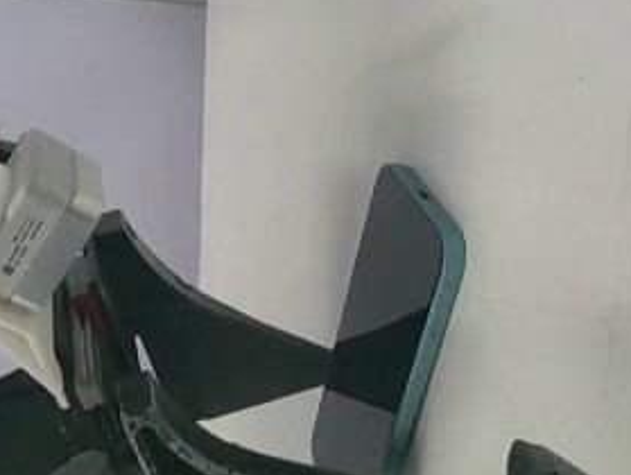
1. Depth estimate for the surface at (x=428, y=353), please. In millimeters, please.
299 mm
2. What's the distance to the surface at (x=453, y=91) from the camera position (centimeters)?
30 cm
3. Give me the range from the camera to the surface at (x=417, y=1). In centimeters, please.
34 cm
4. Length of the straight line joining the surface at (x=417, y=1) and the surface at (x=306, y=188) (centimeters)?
15 cm
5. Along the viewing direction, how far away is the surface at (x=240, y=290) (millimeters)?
605 mm
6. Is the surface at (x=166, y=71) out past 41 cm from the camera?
yes
